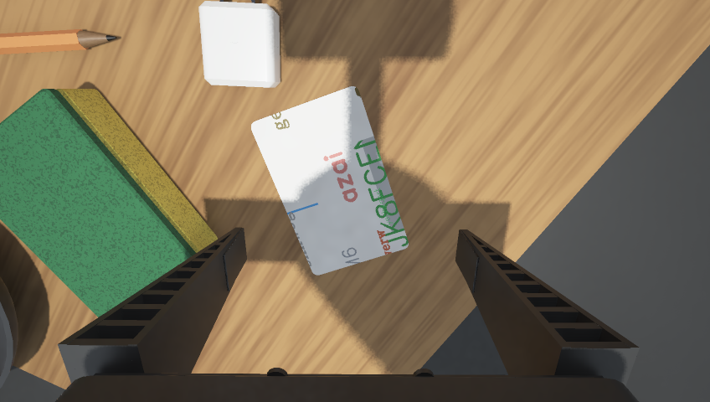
Operator: How far from the camera would you say the card at pixel 331,181 is?
A. 10 cm
B. 31 cm
C. 56 cm
D. 18 cm
Robot: D
Operator: Depth of the spot at pixel 148,42 from the viewer?
A. 8 cm
B. 16 cm
Robot: B
Operator: Where along the depth axis is the sponge at pixel 92,198, counting from the camera?
A. 15 cm
B. 25 cm
Robot: A
Operator: which one is more distant the charger at pixel 240,43 or the spot at pixel 269,222
A. the spot at pixel 269,222
B. the charger at pixel 240,43
Robot: A
Operator: Estimate how far from the lens the spot at pixel 693,260 is.
A. 10 cm
B. 5 cm
C. 38 cm
D. 19 cm
Robot: D
